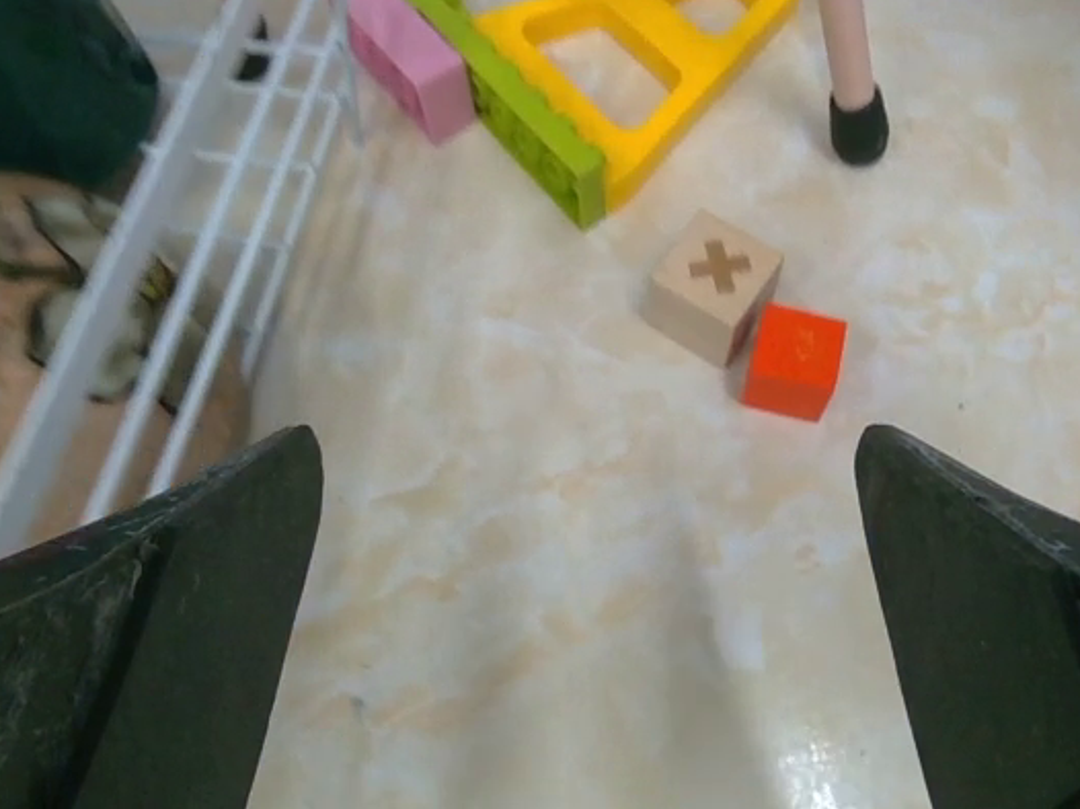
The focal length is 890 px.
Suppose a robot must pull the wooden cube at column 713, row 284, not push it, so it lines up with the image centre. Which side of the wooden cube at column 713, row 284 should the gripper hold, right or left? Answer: left
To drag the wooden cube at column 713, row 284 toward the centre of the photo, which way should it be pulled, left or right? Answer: left
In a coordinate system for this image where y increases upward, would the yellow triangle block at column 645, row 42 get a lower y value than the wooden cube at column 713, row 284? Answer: no
